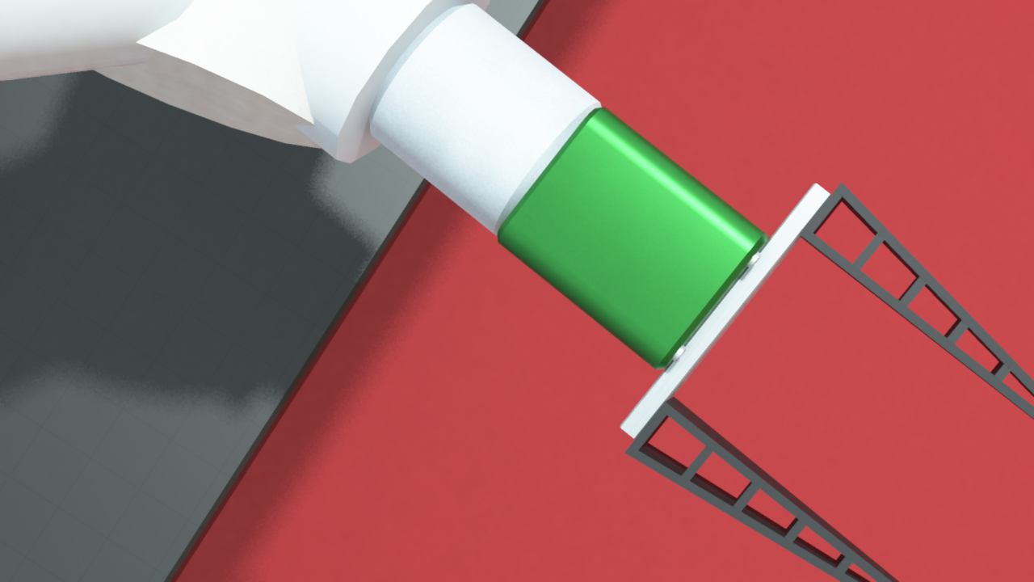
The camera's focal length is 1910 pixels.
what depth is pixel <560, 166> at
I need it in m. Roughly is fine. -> ~0.5m.
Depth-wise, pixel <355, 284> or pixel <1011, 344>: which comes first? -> Pixel <355, 284>.
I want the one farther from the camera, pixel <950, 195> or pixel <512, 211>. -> Pixel <950, 195>.
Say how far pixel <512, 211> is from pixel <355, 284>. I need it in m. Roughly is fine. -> ~0.3m.
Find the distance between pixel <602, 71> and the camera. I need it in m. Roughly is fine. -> ~1.4m.
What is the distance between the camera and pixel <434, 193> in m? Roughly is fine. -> ~1.4m.
